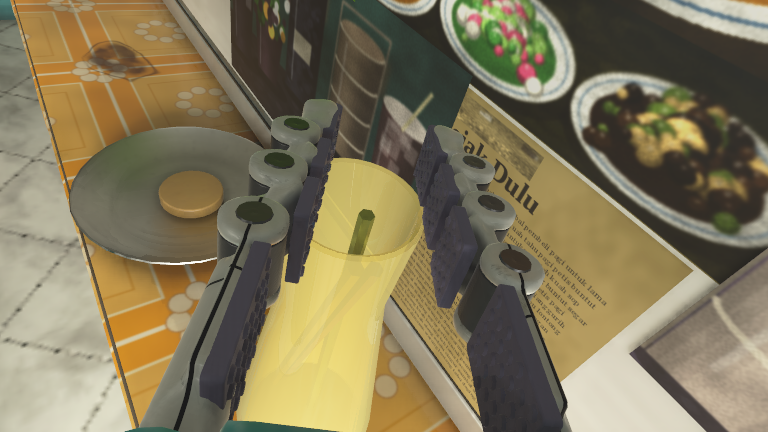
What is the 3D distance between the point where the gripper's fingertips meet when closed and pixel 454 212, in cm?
4.3

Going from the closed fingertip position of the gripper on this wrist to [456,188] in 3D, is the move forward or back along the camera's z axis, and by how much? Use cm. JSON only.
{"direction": "back", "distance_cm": 2.4}

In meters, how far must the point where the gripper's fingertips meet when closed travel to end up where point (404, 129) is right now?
0.15

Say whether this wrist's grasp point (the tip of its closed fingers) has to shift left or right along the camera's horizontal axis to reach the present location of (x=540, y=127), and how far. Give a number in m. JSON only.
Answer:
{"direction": "right", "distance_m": 0.077}

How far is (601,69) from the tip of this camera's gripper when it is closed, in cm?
10.4

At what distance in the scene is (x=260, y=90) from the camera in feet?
1.58

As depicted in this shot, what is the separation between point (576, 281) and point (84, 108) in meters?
0.55

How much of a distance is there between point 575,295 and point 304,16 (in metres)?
0.30

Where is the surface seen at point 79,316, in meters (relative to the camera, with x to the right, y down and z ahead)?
(-0.784, 0.259, 1.110)

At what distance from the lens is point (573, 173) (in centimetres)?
19.9

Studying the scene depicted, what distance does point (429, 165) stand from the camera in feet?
0.48

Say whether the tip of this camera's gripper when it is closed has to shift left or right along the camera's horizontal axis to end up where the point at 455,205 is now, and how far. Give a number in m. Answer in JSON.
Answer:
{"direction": "right", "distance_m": 0.022}

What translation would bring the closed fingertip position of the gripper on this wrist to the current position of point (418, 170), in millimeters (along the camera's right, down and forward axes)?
(15, 0, 14)

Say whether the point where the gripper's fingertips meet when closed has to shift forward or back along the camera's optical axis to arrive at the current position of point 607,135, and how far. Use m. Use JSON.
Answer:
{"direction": "forward", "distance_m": 0.033}

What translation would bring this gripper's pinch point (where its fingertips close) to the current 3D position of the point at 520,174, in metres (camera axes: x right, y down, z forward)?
(0.072, -0.004, 0.075)

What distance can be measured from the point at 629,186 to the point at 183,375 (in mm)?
180

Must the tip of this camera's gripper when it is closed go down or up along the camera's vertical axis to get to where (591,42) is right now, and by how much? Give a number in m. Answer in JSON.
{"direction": "up", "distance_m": 0.054}

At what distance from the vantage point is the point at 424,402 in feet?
1.15

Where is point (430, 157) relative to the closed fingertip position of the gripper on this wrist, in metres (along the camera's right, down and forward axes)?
(0.018, -0.003, 0.000)

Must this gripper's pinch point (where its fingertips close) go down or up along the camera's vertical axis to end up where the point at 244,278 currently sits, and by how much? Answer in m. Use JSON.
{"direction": "down", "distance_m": 0.029}
